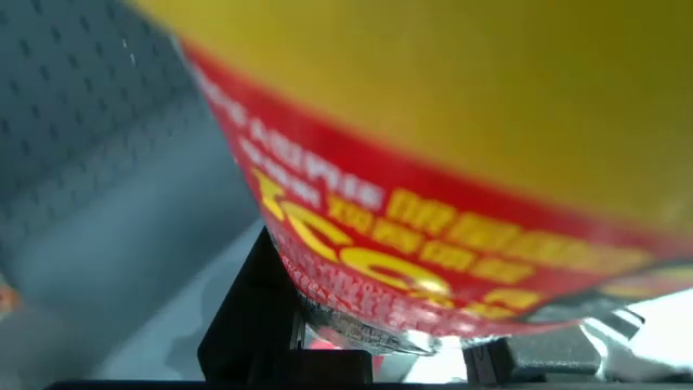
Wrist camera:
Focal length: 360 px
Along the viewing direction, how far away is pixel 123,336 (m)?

0.312 meters or so.

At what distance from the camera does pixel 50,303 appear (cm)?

It's about 32.2 centimeters away.

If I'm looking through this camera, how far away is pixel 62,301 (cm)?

Roughly 32.4 centimeters from the viewpoint.

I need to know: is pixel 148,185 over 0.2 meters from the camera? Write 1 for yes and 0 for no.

1

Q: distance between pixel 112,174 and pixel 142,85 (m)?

Just about 0.106 meters.

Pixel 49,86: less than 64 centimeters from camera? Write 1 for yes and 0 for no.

1

